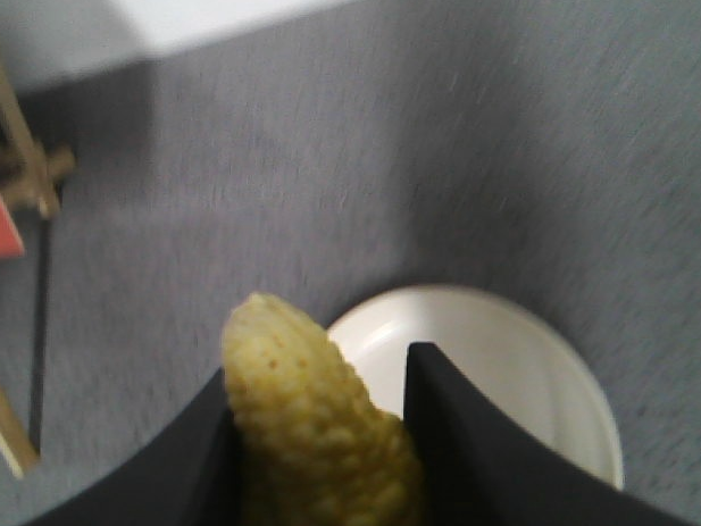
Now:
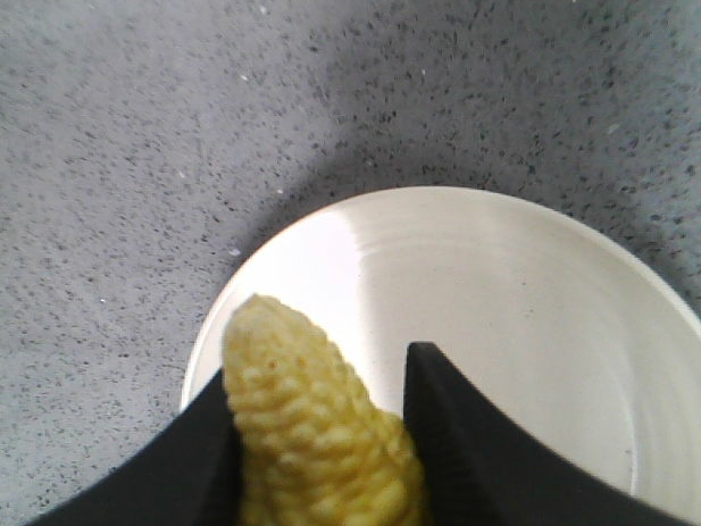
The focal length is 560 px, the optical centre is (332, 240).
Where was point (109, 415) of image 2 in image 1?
hidden
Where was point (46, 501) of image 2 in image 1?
hidden
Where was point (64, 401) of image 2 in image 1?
hidden
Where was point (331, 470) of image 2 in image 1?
moved
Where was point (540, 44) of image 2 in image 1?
[482, 223]
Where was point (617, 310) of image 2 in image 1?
[526, 351]
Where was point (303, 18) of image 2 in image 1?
[360, 208]
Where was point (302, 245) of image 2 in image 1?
[358, 319]
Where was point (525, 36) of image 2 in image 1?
[475, 219]
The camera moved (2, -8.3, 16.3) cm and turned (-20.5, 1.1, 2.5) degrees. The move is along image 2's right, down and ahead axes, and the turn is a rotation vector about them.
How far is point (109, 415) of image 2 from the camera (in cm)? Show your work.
Match in image 1: hidden, so can't triangulate
Depth by eye: about 26.0 cm
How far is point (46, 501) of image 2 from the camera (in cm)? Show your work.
Match in image 1: hidden, so can't triangulate
Depth by eye: about 27.5 cm
